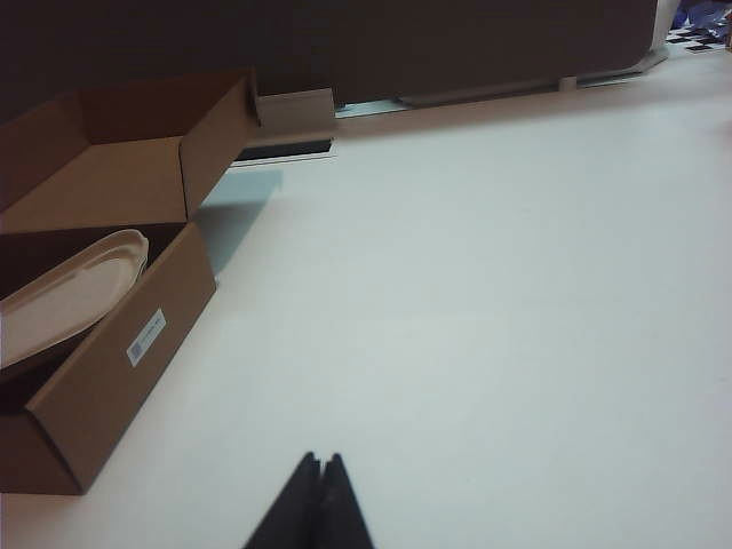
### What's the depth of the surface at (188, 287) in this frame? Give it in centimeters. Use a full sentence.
The z-distance from the camera to the surface at (188, 287) is 37.1 centimeters.

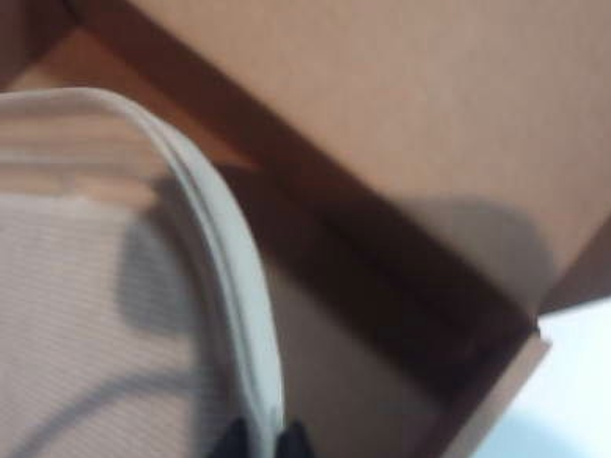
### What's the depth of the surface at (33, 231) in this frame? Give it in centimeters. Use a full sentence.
The z-distance from the camera to the surface at (33, 231) is 15.9 centimeters.

